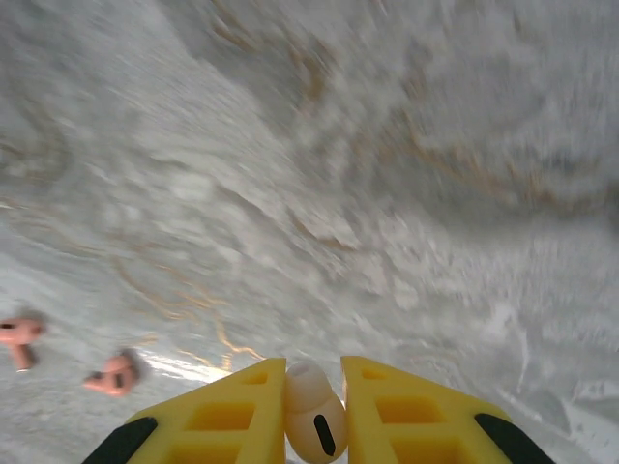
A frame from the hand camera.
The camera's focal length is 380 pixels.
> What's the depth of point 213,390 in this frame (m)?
0.08 meters
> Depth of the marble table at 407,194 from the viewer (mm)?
186 millimeters
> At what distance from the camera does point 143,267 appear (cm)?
21 centimeters
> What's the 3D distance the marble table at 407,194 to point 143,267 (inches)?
6 inches
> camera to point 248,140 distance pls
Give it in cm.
20 centimeters
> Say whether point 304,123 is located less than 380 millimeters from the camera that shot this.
yes
